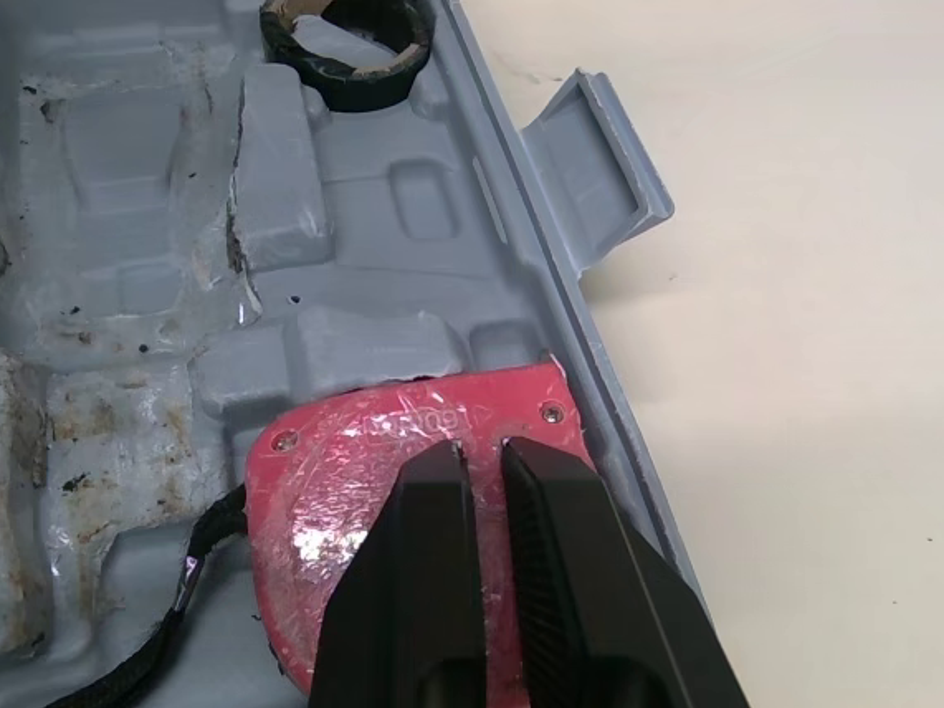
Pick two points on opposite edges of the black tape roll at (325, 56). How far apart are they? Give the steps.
Actual span ~ 4.1 cm
Edge pixels: (268, 56), (429, 56)
Span in the image = 429 - 268 = 161 px
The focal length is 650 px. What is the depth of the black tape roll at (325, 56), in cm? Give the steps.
Distance = focal length * actual span / span in the image = 650 * 4.1 / 161 = 16.6 cm
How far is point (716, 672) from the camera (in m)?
0.06
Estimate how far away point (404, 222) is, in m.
0.15
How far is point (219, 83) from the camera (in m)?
0.16
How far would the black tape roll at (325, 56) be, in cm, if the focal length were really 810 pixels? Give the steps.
Distance = focal length * actual span / span in the image = 810 * 4.1 / 161 = 20.6 cm
